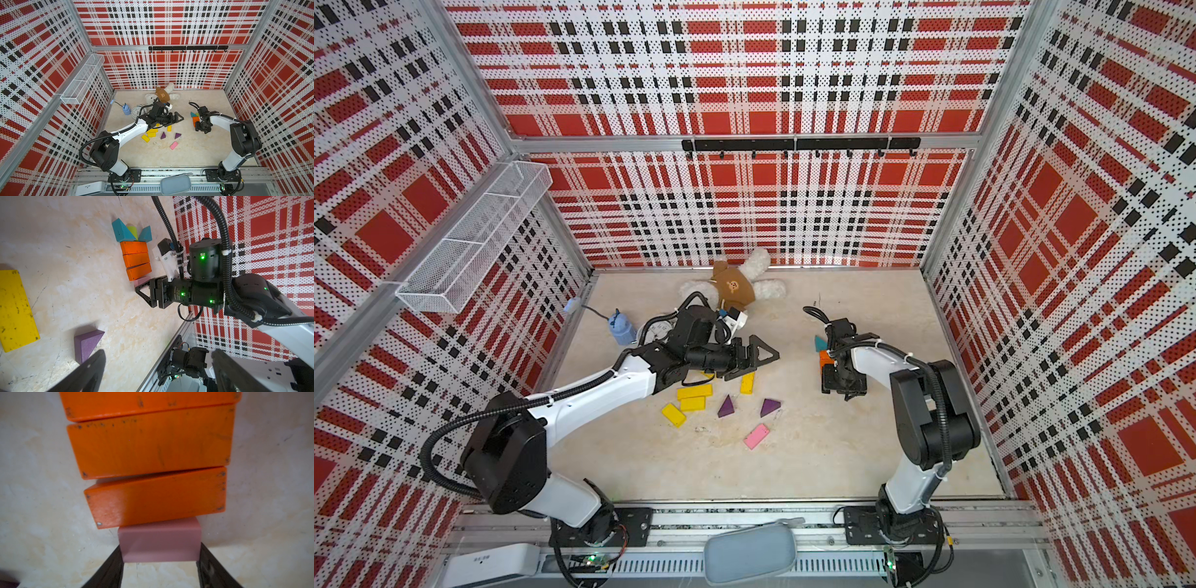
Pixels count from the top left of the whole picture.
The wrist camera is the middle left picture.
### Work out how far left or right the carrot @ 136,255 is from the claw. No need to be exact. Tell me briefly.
Something like 6 centimeters left.

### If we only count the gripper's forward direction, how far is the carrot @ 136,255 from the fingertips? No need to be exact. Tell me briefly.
Still 25 centimeters.

